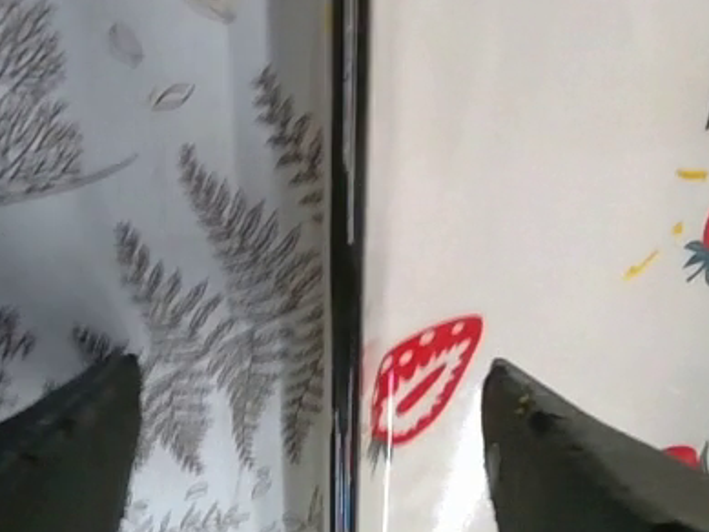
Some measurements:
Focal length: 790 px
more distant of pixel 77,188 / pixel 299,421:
pixel 299,421
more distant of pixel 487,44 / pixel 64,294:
pixel 487,44
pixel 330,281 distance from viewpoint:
17 centimeters
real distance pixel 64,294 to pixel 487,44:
10 centimeters
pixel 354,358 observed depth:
17 centimeters
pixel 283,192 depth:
15 centimeters
